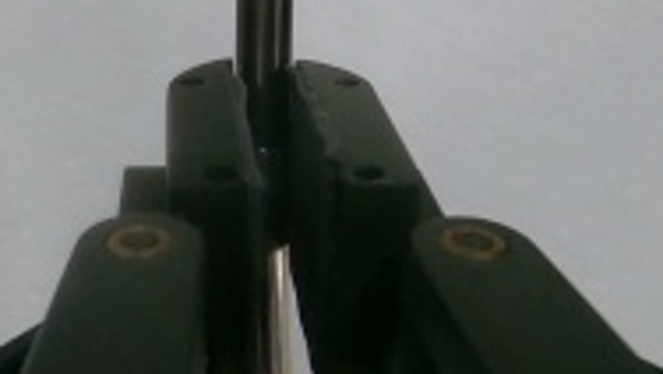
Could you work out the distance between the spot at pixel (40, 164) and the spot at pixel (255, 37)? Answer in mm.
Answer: I get 65 mm.
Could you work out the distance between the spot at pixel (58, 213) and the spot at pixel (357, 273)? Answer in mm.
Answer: I get 87 mm.
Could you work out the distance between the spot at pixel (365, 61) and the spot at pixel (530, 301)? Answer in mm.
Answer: I get 108 mm.
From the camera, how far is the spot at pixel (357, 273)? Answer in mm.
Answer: 85 mm, roughly.
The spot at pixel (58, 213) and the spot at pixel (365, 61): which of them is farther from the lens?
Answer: Farther: the spot at pixel (365, 61)
